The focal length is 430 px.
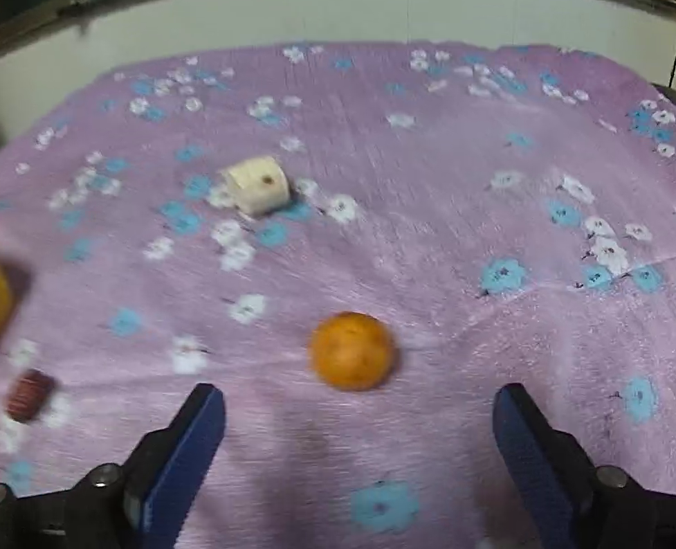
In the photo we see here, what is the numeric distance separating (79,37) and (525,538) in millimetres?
1671

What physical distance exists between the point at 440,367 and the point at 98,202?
273 mm

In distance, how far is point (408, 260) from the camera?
0.697 ft

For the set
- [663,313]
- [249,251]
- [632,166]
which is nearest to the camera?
[663,313]

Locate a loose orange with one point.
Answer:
[355,352]

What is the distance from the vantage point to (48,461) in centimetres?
14.6

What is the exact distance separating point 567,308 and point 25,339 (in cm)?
29.0

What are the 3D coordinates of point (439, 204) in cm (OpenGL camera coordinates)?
(5.9, 4.1, -24.1)

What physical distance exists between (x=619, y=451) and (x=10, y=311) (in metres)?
0.336

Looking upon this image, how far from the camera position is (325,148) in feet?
0.996

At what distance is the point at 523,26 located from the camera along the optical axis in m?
0.902

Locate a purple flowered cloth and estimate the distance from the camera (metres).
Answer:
[501,239], 0.209 metres

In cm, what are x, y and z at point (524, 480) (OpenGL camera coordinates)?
(4.3, -4.7, -8.3)

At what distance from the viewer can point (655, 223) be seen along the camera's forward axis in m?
0.210

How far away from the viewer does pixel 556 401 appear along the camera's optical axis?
145 mm

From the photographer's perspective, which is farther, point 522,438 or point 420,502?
point 420,502

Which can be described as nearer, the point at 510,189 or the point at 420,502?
the point at 420,502

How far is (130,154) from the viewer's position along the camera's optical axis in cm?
33.8

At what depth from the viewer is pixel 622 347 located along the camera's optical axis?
0.520ft
